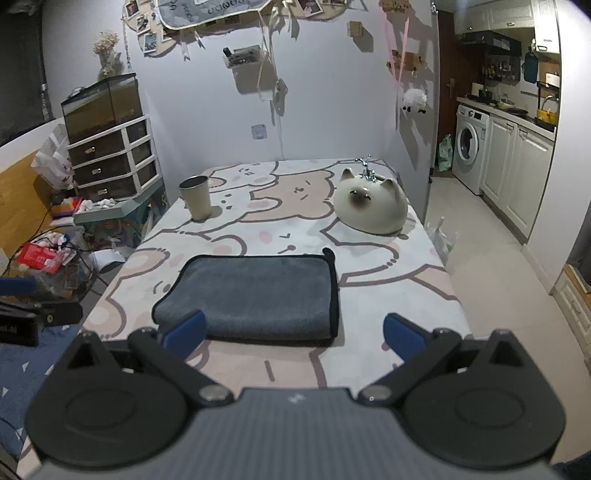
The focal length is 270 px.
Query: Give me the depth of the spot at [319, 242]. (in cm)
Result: Approximately 58.0 centimeters
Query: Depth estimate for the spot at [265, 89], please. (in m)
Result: Approximately 0.874 meters
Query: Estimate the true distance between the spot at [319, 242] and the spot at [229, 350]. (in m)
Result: Approximately 0.299 meters
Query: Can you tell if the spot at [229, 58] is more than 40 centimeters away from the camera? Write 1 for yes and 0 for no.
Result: 1
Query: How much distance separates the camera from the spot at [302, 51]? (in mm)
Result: Approximately 775 millimeters
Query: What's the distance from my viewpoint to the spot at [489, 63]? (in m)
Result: Approximately 1.911 meters
